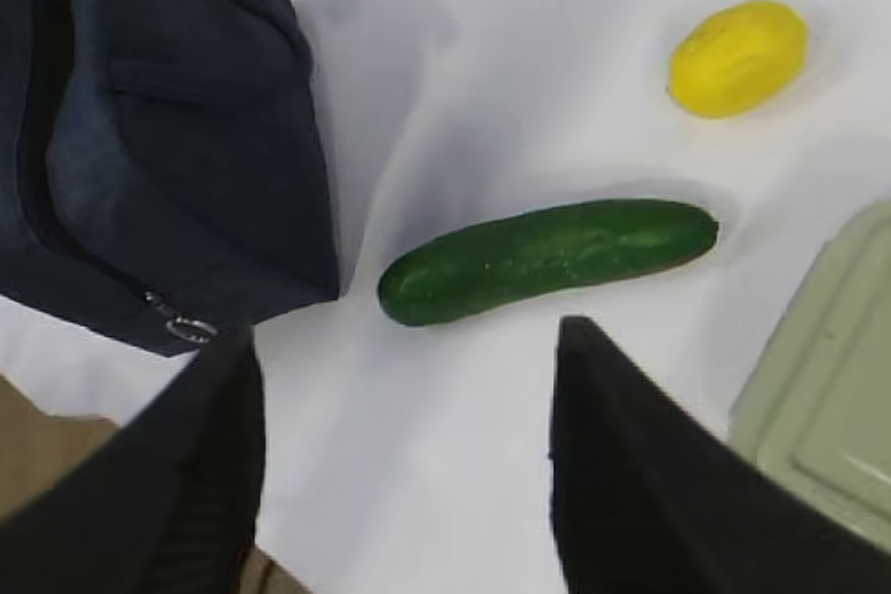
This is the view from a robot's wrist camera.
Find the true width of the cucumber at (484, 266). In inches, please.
approx. 1.6 inches
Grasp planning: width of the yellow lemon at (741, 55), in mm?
approx. 46 millimetres
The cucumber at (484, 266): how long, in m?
approx. 0.167 metres
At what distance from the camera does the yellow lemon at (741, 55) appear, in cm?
approx. 41.8 centimetres
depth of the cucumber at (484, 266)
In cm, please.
approx. 44.3 centimetres
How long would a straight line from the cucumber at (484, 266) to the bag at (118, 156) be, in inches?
approx. 7.1 inches
